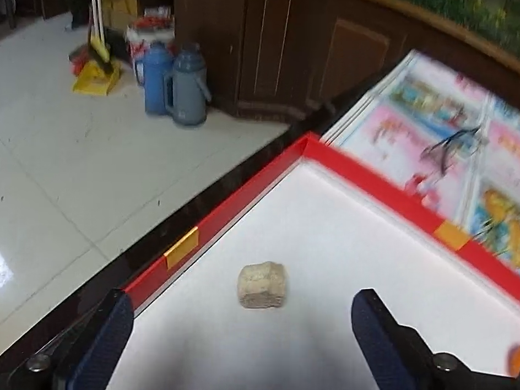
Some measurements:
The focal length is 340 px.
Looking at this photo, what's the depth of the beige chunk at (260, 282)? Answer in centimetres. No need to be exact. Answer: 17 centimetres or so.
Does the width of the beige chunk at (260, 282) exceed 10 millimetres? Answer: yes
